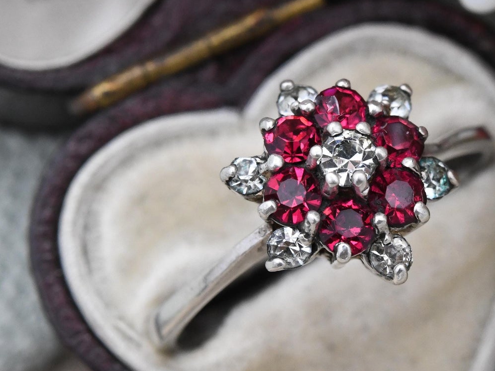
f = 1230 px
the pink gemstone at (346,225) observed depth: 7.1cm.
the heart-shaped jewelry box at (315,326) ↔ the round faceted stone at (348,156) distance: 2.0cm.
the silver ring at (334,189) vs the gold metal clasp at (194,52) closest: The silver ring.
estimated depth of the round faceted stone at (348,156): 7.1cm.
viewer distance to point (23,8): 9.5cm.
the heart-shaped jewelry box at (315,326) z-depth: 8.7cm.
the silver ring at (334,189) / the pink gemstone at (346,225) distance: 0.2cm.
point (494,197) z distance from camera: 8.8cm.
